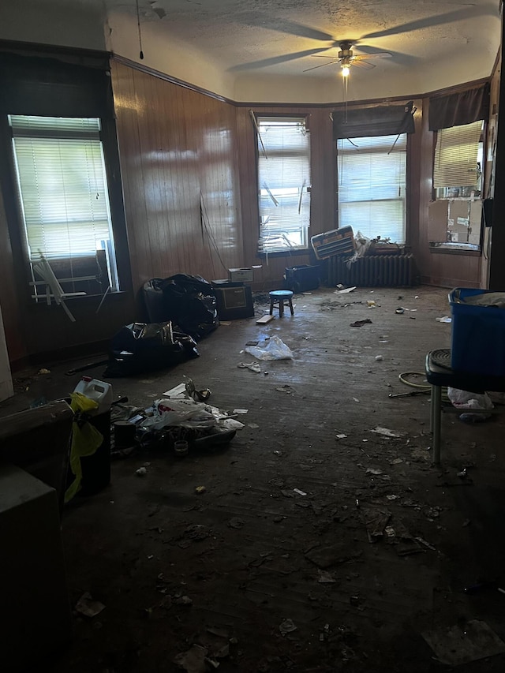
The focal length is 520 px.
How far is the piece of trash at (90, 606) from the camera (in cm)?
184.5
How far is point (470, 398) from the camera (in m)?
3.381
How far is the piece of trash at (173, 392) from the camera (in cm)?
392.1
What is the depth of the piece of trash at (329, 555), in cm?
208.8
